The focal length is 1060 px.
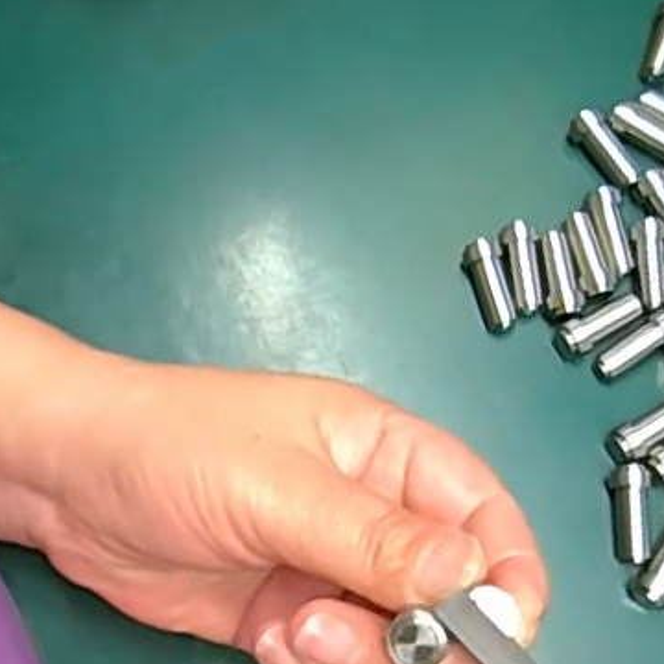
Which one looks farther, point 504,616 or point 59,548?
point 59,548

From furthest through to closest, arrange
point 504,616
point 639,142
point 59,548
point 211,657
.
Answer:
point 639,142 > point 211,657 > point 59,548 > point 504,616

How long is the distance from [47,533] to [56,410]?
0.104ft

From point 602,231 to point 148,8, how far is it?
162mm

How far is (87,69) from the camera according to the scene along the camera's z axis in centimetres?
34.0

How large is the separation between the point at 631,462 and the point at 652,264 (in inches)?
2.38

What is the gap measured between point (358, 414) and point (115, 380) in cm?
5.6

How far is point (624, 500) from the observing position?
0.954 ft

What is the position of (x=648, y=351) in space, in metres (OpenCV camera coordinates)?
(0.093, 0.006, 0.308)

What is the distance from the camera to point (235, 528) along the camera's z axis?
0.22 meters

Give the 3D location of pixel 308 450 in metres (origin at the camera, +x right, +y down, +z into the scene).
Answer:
(-0.005, 0.026, 0.227)

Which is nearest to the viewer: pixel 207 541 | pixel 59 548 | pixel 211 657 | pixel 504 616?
pixel 504 616

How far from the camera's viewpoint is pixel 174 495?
0.22 m

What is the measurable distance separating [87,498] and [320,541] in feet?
0.18

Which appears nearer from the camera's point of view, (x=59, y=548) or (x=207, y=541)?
(x=207, y=541)

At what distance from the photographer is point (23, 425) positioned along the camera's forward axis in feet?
0.79

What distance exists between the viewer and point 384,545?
211 mm

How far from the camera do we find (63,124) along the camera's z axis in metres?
0.33

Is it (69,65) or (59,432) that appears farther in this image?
(69,65)

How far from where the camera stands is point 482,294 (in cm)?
31.0

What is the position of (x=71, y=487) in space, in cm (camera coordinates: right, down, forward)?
(-5.8, 3.5, 23.7)

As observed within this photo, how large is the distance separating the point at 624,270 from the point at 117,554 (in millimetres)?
169

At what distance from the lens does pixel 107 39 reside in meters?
0.34
